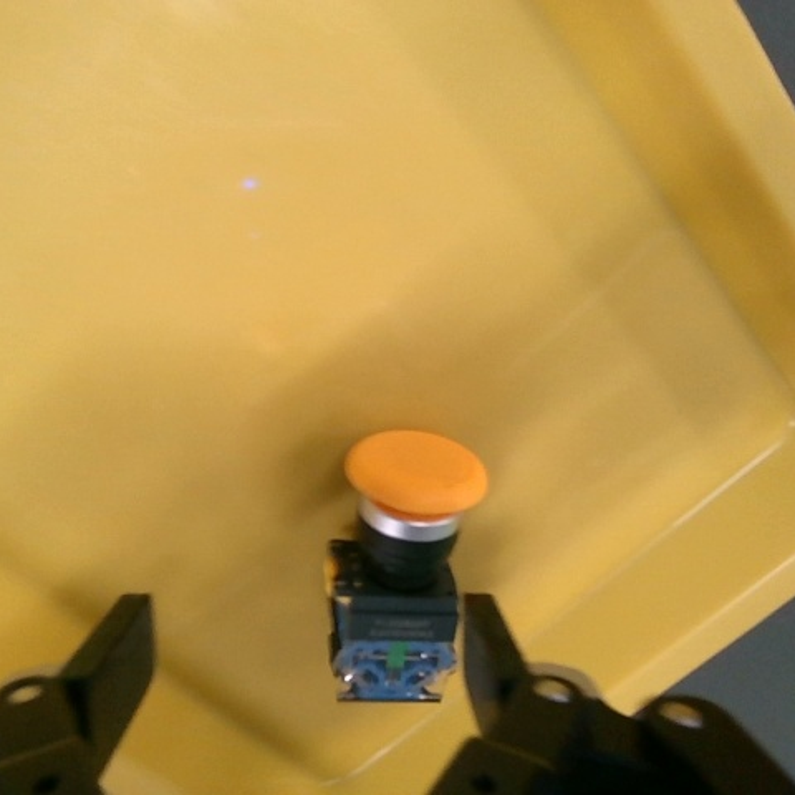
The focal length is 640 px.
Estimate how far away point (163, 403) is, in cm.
18.5
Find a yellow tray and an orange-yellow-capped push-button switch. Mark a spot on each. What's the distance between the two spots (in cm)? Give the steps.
Yellow tray: at (226, 239), depth ≈ 17.1 cm
Orange-yellow-capped push-button switch: at (418, 472), depth ≈ 17.3 cm
Gap in the image plane ≈ 8.1 cm
Depth gap = 17.3 - 17.1 = 0.2 cm
Straight-line distance = sqrt(gap in the image plane^2 + depth gap^2) = sqrt(8.1^2 + 0.2^2) = 8.1 cm
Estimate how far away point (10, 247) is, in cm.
16.6
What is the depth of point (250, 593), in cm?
21.0
